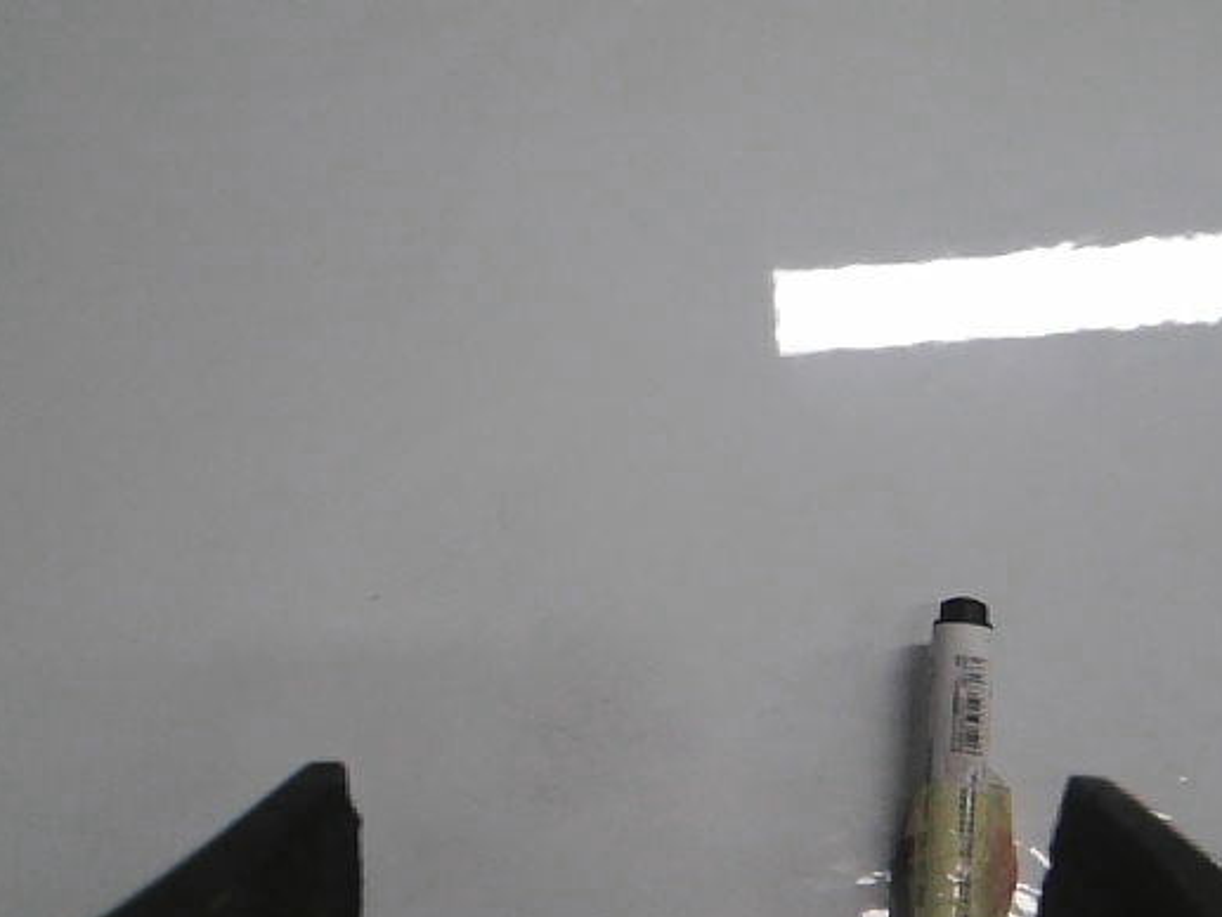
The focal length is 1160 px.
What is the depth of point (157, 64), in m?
0.371
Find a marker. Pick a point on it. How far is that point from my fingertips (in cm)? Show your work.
Where the fingertips would meet: at (702, 851), depth ≈ 11.6 cm
Marker: at (965, 868), depth ≈ 29.1 cm
Ahead = object depth - fingertip depth = 29.1 - 11.6 = 17.5 cm
Right of the fingertips ≈ 6.5 cm
Down from the fingertips ≈ 5.4 cm
Total distance = √(ahead² + right² + down²) = √(17.5² + 6.5² + 5.4²) = 19.4 cm
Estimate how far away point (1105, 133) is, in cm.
36.9
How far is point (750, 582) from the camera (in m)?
0.334
